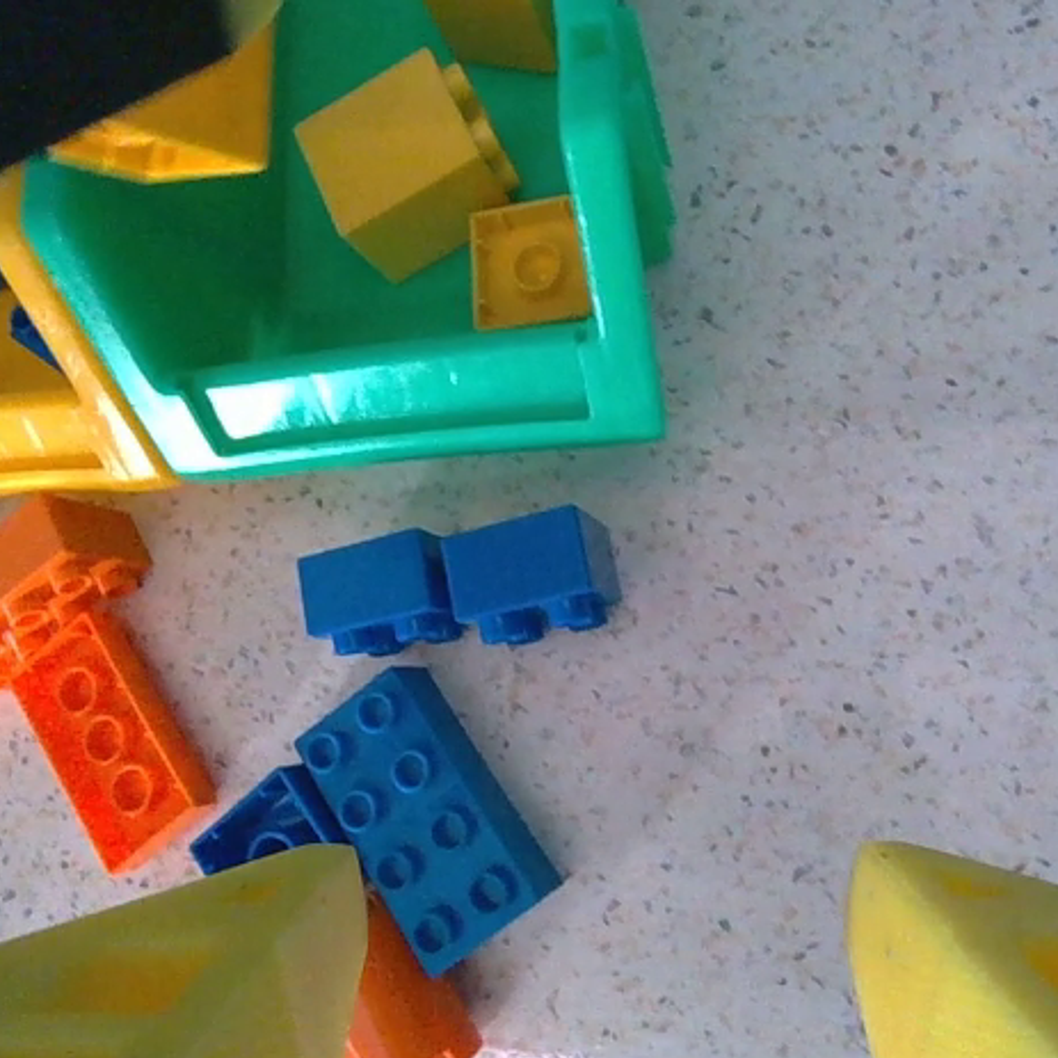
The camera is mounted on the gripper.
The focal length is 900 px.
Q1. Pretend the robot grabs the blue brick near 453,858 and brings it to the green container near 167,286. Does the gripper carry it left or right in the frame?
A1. left

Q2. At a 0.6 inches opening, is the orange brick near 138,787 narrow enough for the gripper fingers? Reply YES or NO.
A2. NO

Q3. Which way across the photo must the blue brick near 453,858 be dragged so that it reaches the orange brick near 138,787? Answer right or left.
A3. left

